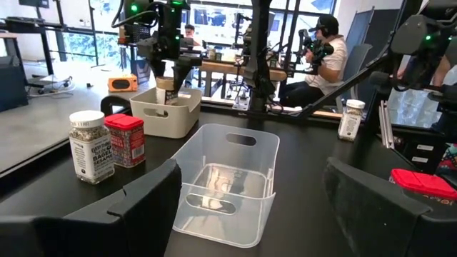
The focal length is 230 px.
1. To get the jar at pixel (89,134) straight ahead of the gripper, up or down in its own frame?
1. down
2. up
1
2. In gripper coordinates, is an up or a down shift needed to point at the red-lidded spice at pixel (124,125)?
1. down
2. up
1
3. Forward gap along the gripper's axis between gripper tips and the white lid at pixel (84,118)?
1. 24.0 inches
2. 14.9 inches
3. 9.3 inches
3
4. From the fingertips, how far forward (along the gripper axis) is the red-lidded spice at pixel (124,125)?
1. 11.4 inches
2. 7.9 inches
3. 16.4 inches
1
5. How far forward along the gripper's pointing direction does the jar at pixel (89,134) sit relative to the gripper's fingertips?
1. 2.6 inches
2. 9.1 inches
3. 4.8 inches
2
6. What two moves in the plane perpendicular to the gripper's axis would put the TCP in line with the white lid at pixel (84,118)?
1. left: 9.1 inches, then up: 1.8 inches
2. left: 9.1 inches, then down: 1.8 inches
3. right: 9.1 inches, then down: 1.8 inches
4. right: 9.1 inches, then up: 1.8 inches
2
